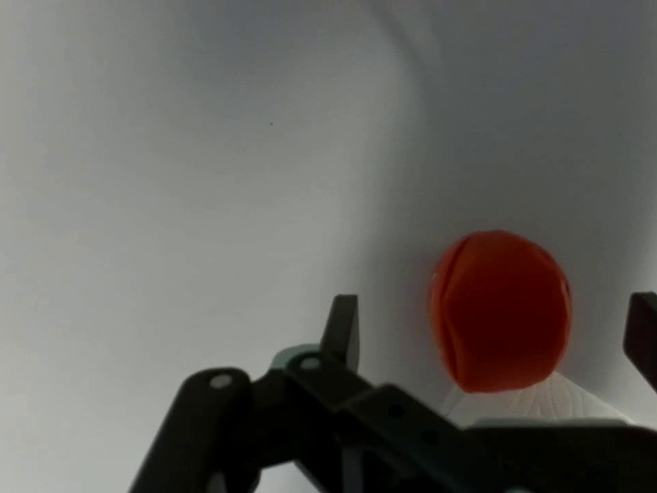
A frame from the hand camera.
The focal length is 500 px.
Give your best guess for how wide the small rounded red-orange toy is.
Approximately 0.048 meters.

